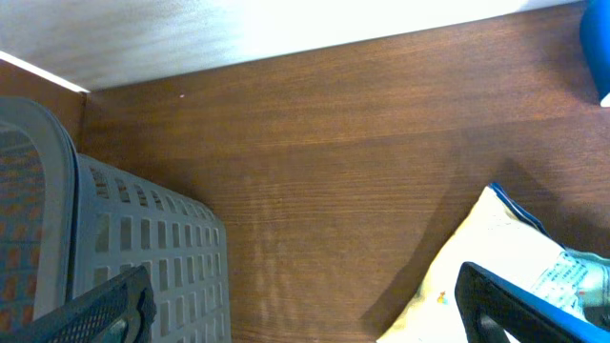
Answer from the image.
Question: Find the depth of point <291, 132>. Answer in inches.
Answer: Around 18.0 in

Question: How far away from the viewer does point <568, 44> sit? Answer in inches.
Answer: Around 15.1 in

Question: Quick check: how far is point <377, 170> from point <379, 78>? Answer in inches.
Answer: Around 5.2 in

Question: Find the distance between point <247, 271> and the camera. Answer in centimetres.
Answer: Around 43.3 cm

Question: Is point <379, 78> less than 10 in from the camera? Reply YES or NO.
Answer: NO

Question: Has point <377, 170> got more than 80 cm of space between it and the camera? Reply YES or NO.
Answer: NO

